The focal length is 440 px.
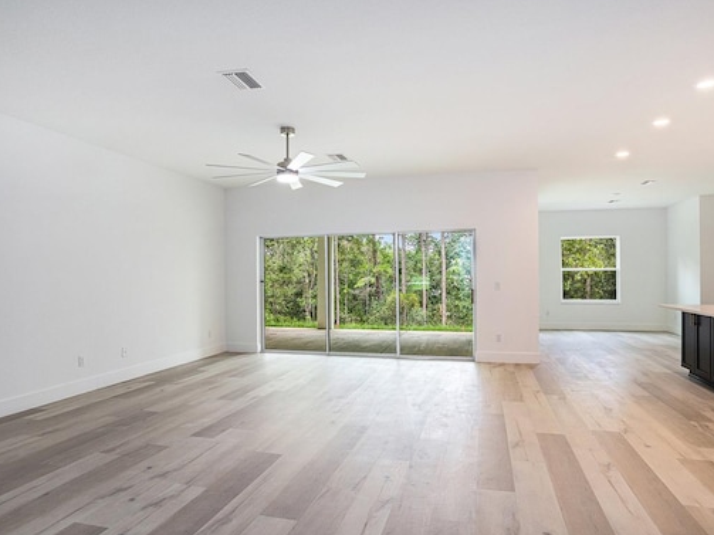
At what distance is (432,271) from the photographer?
22.4ft

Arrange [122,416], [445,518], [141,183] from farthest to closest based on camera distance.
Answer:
[141,183] → [122,416] → [445,518]

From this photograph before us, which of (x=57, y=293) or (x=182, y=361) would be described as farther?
(x=182, y=361)

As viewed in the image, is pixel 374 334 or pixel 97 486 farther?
pixel 374 334

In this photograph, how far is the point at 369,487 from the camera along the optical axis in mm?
2591

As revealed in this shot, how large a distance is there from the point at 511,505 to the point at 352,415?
187cm

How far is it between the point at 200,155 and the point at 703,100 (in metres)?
5.23

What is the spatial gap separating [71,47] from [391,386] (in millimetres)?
4155

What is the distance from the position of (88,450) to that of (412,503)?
2398mm

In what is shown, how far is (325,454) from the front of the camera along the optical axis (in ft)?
10.1

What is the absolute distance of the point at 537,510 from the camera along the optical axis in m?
2.29

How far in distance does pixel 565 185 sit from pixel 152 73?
6.43 m

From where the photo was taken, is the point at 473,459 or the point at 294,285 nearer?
the point at 473,459

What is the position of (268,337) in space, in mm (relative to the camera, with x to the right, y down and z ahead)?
(-1509, 1204, 7641)

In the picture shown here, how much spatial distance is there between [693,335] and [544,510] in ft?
14.0

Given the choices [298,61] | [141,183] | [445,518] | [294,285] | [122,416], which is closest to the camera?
[445,518]

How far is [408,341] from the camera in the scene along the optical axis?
7.65 meters

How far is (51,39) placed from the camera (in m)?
2.88

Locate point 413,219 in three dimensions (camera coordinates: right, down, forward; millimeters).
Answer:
(878, -736, 6756)

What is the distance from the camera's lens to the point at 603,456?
2981 mm

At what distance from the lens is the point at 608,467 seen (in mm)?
2802

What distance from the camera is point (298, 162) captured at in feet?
13.4

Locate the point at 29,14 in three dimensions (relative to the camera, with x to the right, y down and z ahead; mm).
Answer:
(-1895, -1461, 2632)
